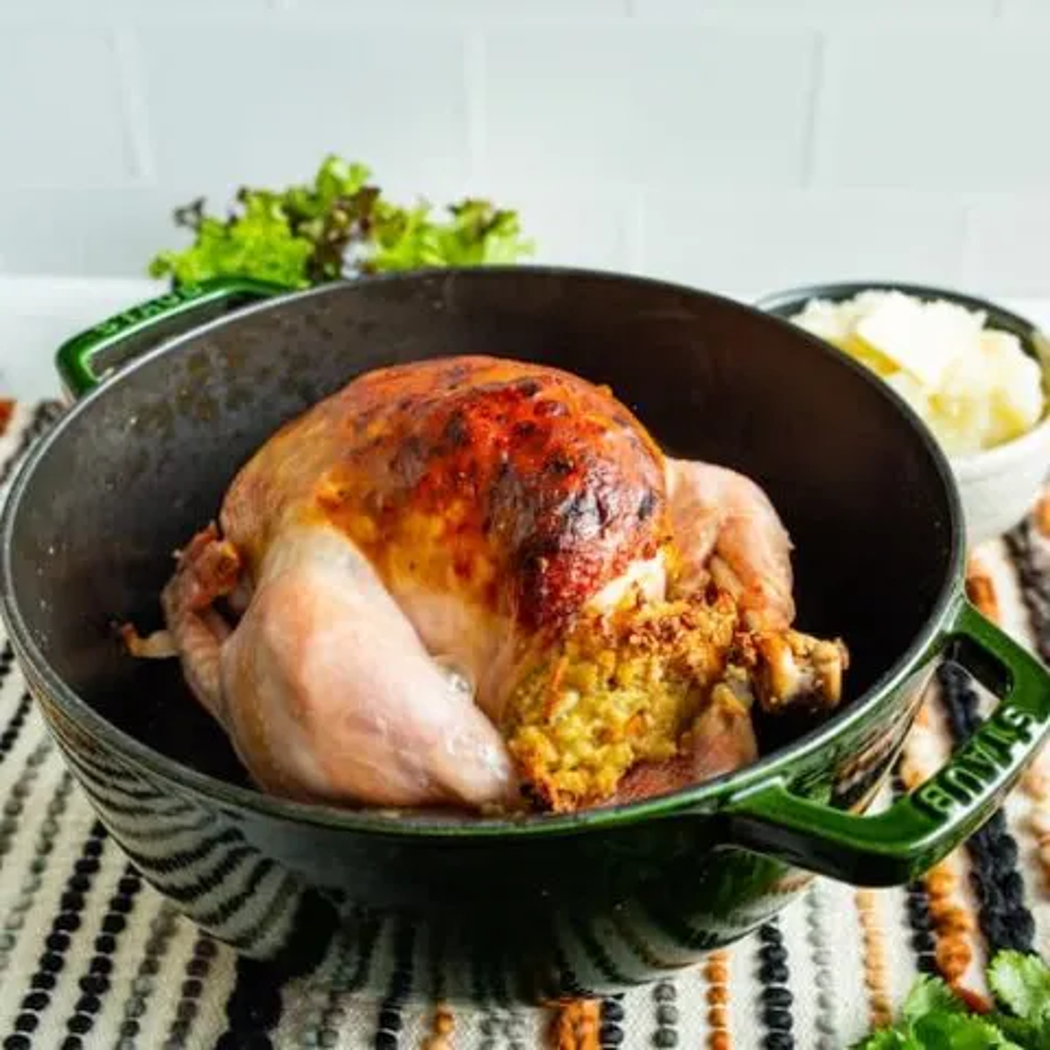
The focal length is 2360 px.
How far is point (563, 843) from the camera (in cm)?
55.8
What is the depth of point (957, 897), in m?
0.709
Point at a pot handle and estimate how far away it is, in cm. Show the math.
Pixel: (149, 329)
Edge pixels: (60, 370), (283, 285)
Apparent span = √((283 − 60)² + (370 − 285)²) = 239 px
True span ≈ 7.5 cm
Depth = focal length × true span / apparent span = 2360 × 7.5 / 239 = 74.1 cm
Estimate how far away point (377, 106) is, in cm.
102.4
